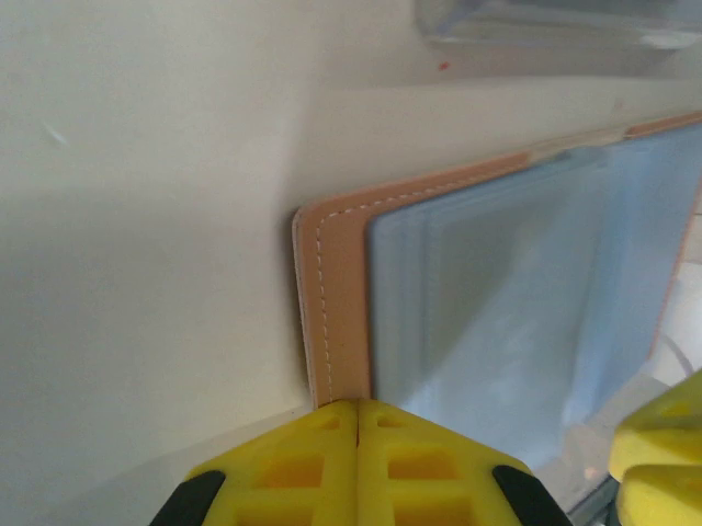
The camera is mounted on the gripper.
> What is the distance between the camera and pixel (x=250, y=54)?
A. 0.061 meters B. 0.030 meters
A
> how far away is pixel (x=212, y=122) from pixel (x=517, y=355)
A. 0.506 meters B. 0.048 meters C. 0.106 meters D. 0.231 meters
C
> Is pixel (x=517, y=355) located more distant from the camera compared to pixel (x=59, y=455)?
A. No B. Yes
B
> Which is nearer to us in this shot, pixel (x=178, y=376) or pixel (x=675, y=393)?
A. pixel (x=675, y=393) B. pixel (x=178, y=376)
B
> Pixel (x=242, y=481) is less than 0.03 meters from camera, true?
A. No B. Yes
A
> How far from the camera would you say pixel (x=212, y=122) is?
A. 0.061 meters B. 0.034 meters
A
